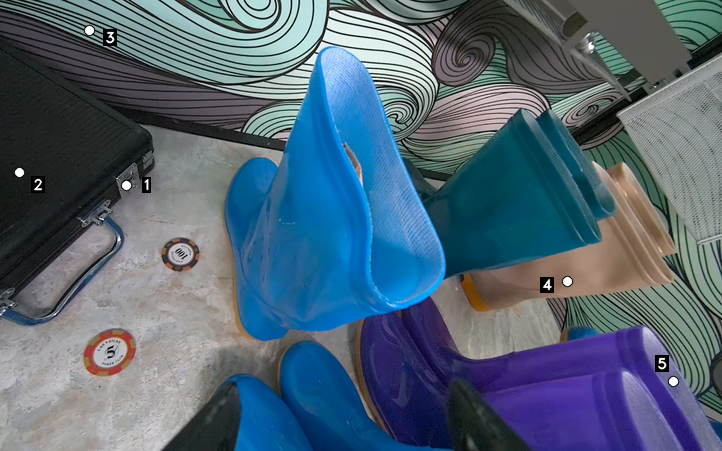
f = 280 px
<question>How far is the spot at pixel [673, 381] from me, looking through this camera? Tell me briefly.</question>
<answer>The depth of the spot at pixel [673, 381] is 0.237 metres.</answer>
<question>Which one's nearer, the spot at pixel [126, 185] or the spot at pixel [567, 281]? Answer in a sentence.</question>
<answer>Of the two, the spot at pixel [126, 185] and the spot at pixel [567, 281], the one nearest the camera is the spot at pixel [126, 185].</answer>
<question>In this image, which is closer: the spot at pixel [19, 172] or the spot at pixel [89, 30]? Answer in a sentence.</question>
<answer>The nearer to the camera, of the spot at pixel [19, 172] and the spot at pixel [89, 30], is the spot at pixel [19, 172].</answer>
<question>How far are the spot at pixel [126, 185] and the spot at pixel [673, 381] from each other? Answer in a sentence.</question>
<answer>The estimated distance from the spot at pixel [673, 381] to the spot at pixel [126, 185] is 0.549 metres.</answer>
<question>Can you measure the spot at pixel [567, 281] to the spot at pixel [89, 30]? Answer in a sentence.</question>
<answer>The actual distance between the spot at pixel [567, 281] and the spot at pixel [89, 30] is close to 0.706 metres.</answer>
